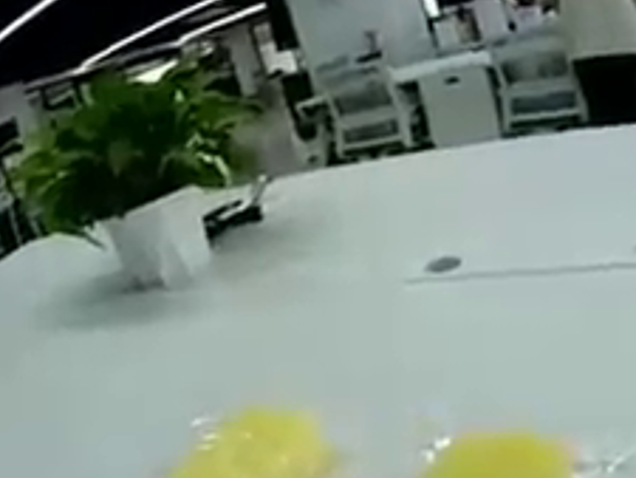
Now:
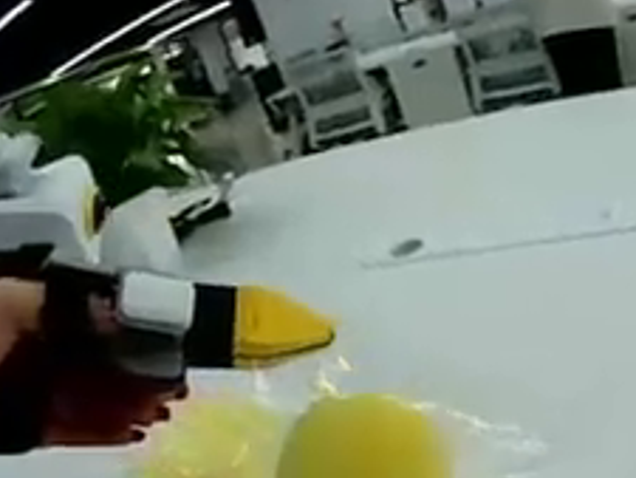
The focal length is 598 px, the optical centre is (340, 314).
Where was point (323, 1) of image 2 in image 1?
[358, 11]
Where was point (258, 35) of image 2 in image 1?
[290, 40]
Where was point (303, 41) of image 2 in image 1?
[335, 49]
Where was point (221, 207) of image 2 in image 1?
[253, 211]
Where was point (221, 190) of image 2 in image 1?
[253, 194]
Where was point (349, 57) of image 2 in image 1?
[381, 70]
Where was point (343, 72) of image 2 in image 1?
[374, 83]
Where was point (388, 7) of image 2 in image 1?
[422, 21]
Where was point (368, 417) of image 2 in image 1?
moved
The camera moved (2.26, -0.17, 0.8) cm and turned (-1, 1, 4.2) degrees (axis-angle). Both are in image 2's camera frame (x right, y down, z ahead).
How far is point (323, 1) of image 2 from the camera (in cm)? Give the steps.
In image 1: (358, 11)
Lens distortion: too large to triangulate
Estimated depth ~ 522.3 cm
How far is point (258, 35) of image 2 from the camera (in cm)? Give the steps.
In image 1: (290, 40)
Lens distortion: too large to triangulate
Estimated depth ~ 551.1 cm
